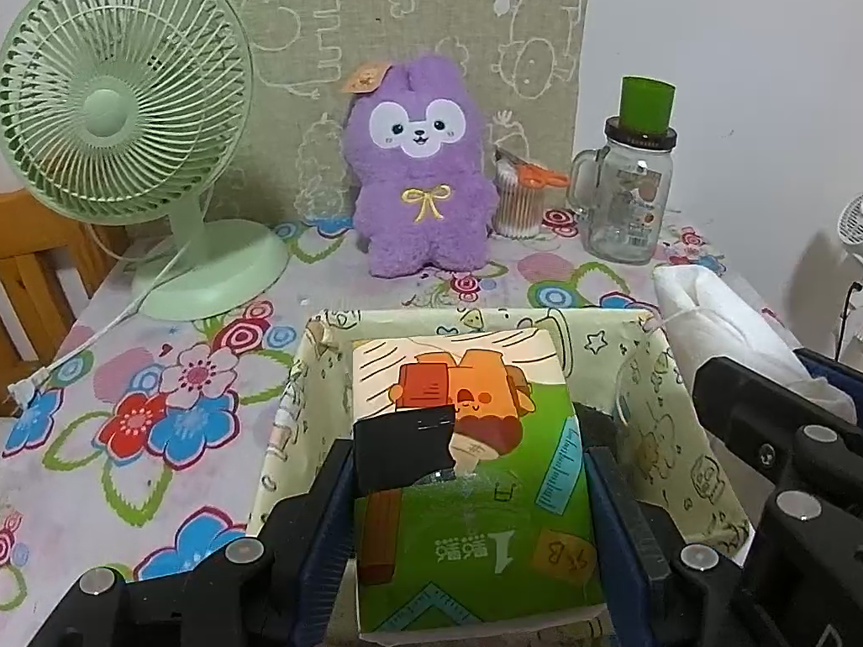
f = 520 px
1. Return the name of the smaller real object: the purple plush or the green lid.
the green lid
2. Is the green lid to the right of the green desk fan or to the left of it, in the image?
right
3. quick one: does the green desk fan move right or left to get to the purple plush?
right
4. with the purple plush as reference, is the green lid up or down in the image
up
